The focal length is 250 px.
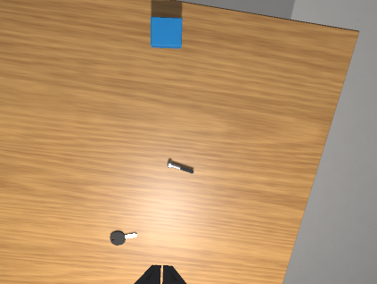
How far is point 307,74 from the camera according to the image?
37.2cm

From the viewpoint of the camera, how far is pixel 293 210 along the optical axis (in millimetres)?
421

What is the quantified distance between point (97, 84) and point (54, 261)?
308 mm

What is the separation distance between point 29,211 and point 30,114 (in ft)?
0.518

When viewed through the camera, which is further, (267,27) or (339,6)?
(339,6)

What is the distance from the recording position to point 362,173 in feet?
4.637

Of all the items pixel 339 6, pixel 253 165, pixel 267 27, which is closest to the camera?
pixel 267 27

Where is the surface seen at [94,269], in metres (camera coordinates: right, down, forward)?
(-0.163, 0.221, 0.416)

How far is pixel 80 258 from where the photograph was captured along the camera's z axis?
409 millimetres

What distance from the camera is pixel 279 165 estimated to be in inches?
15.77

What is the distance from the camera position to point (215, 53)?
353mm

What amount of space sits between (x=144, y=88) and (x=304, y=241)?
4.936 ft

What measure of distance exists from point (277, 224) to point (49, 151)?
38.6cm

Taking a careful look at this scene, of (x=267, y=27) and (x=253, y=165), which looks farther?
(x=253, y=165)

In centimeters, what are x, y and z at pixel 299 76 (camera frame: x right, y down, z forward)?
(15.9, -9.4, 37.1)

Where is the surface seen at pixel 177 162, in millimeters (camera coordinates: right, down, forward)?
(-17, 31, 385)

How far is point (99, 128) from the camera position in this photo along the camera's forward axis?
36.3 centimetres

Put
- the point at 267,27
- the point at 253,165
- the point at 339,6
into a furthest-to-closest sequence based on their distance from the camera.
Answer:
the point at 339,6, the point at 253,165, the point at 267,27

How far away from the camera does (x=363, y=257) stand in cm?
154.7

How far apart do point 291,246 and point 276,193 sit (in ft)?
0.350

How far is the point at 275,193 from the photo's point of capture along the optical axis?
1.349 feet

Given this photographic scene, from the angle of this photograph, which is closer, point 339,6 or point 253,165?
point 253,165

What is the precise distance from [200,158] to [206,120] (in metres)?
0.059
